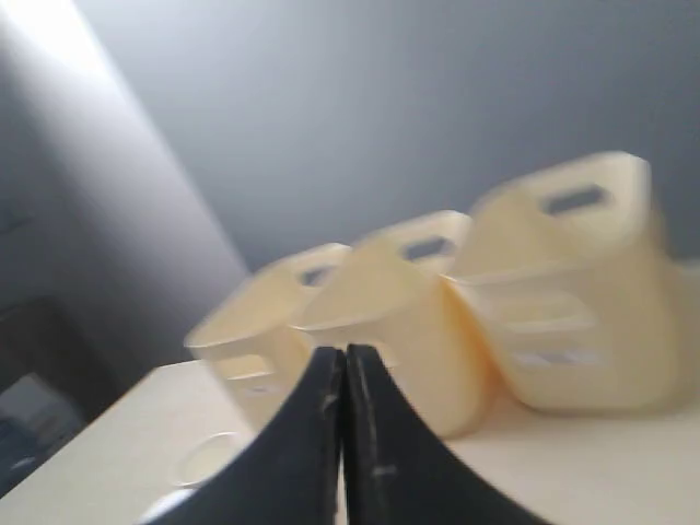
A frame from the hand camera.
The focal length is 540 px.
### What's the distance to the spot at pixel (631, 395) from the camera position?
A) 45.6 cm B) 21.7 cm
A

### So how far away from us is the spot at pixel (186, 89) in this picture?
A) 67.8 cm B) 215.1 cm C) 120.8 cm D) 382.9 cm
C

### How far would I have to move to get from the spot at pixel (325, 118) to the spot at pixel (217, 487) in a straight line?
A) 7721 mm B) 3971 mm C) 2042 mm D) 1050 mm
D

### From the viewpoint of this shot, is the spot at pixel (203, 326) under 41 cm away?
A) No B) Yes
A

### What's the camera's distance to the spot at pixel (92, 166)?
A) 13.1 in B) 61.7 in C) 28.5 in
B

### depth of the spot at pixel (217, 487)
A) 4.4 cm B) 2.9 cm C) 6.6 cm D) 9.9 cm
C

